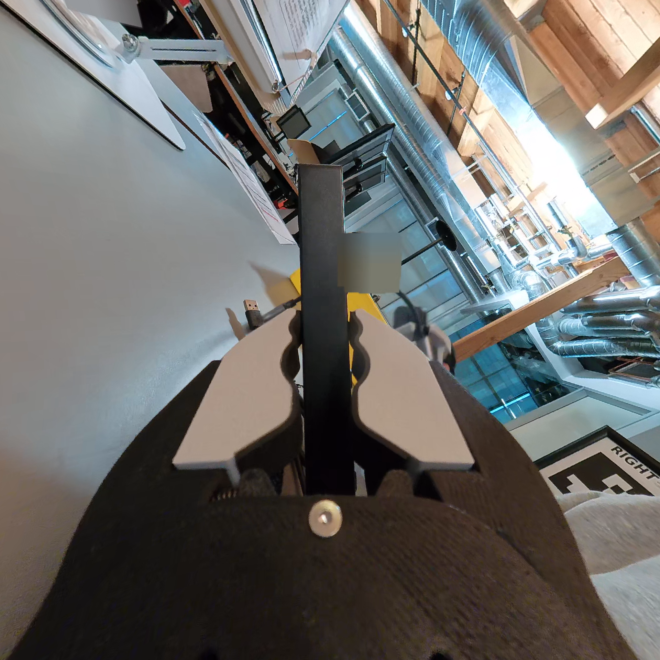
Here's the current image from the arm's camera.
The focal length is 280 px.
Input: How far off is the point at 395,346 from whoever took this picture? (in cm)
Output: 10.0
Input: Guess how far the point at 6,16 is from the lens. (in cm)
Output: 18.9
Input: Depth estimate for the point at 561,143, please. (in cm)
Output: 211.9
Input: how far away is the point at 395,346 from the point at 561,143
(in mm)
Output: 3028
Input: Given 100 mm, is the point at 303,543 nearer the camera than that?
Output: yes
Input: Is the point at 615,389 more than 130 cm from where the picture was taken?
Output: yes
